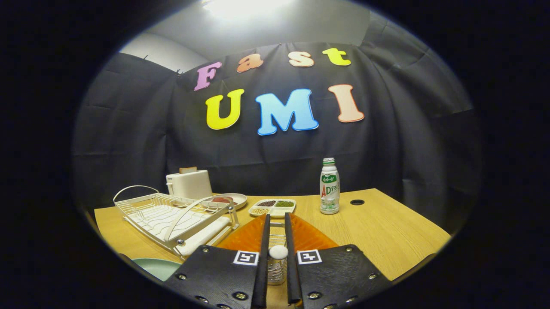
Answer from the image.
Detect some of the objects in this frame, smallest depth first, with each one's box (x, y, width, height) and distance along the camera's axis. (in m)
- white and green bottle: [320, 158, 20, 56], 0.366 m
- white divided plate: [248, 199, 48, 19], 0.404 m
- white toaster: [166, 170, 47, 30], 0.538 m
- white divided plate: [213, 193, 34, 17], 0.559 m
- colorful foam letter: [328, 84, 37, 38], 0.665 m
- colorful foam letter: [288, 52, 26, 15], 0.713 m
- colorful foam letter: [256, 89, 62, 47], 0.717 m
- colorful foam letter: [237, 54, 26, 19], 0.765 m
- colorful foam letter: [205, 89, 39, 41], 0.805 m
- colorful foam letter: [194, 62, 28, 29], 0.826 m

